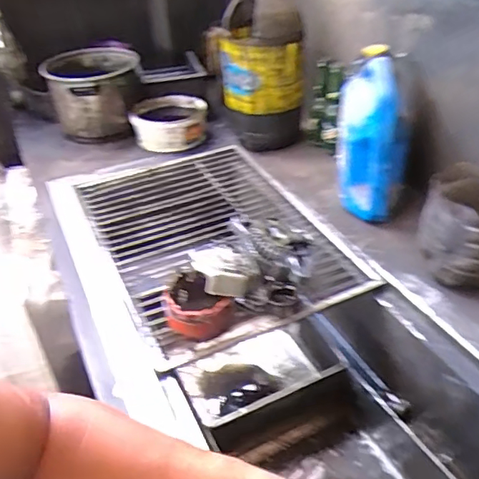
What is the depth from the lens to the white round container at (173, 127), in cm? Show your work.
Edges: (128, 120), (206, 120)
Real size across the line of sight ≈ 20.8 cm
Size in pixels = 206 - 128 = 78 px
Focal length ≈ 510 px
Depth = focal length · real size / size in pixels = 510 · 20.8 / 78 = 136.0 cm
